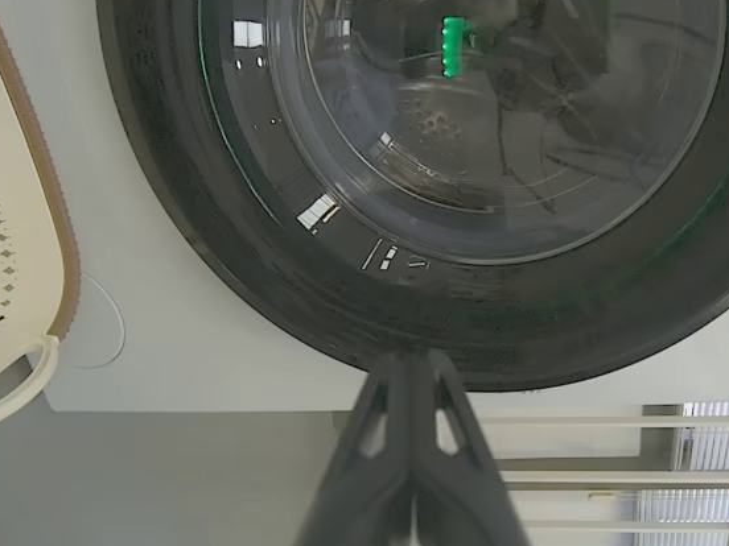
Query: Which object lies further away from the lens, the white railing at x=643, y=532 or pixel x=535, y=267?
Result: the white railing at x=643, y=532
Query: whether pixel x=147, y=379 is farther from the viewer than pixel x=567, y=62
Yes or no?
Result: yes
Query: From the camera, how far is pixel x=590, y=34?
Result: 0.400 meters
